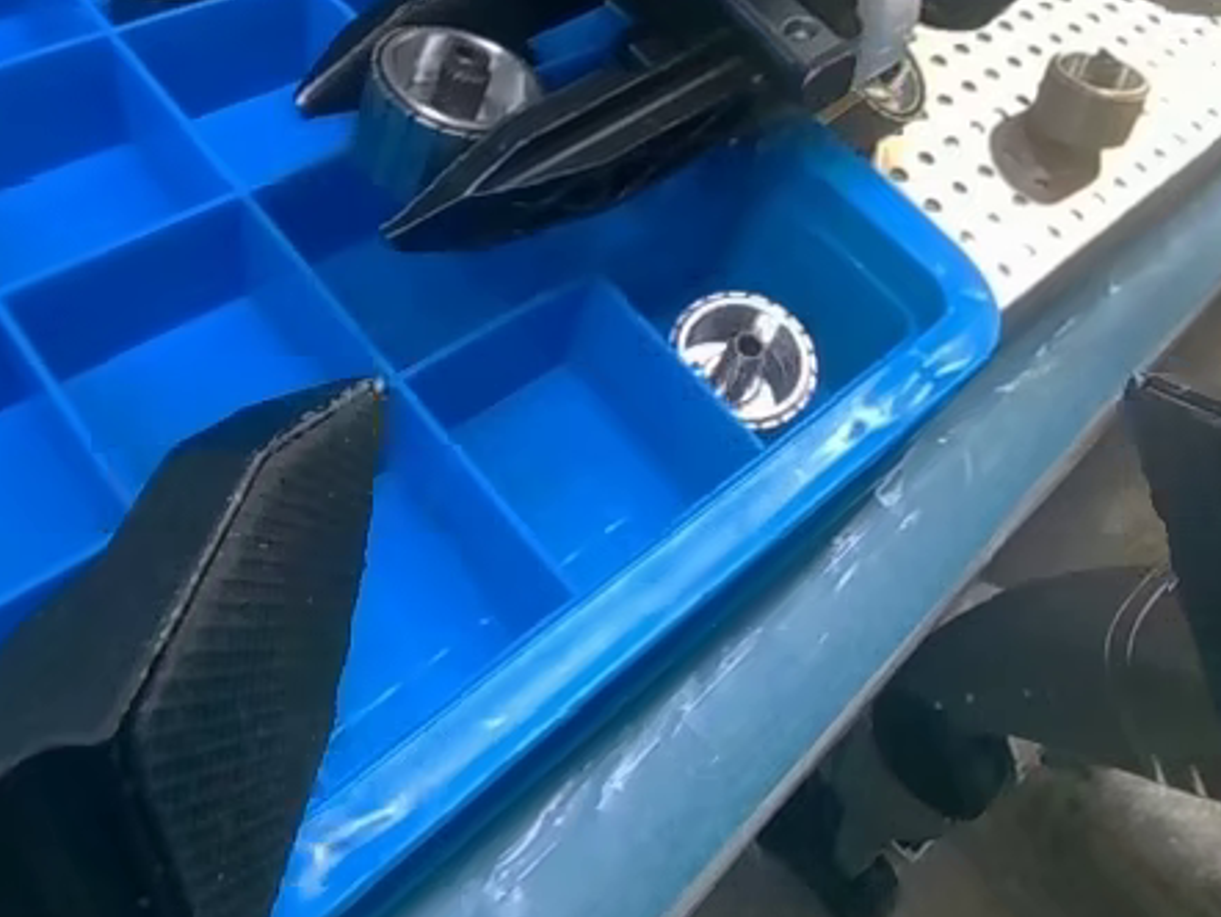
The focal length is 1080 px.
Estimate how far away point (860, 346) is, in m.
0.254
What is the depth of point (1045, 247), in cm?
33.9
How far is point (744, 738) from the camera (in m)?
0.224
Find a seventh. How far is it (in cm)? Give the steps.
Pixel: (424, 81)
Edge pixels: (357, 152), (493, 43)
Size in pixels = sqrt((493 - 357)^2 + (152 - 43)^2) = 174 px
Physical size ≈ 3.5 cm
Distance from the camera = focal length * physical size / size in pixels = 1080 * 3.5 / 174 = 21.7 cm
